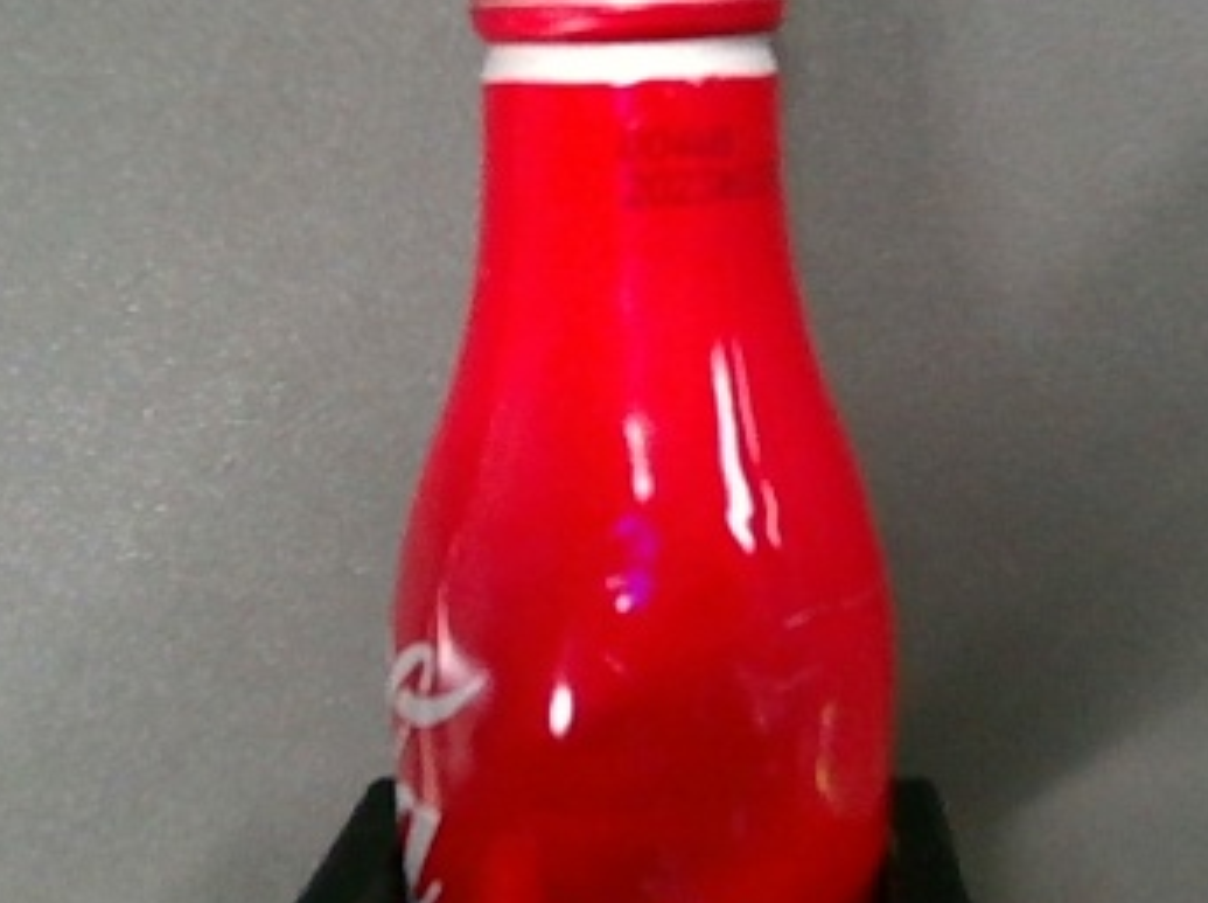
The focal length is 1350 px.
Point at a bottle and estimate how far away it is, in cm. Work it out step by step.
Pixel: (646, 596)
Edge pixels: (411, 516), (870, 516)
Size in the image = 870 - 411 = 459 px
Physical size ~ 4.3 cm
Distance = focal length * physical size / size in the image = 1350 * 4.3 / 459 = 12.6 cm
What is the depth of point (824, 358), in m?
0.148
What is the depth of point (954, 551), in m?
0.153
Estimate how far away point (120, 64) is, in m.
0.143
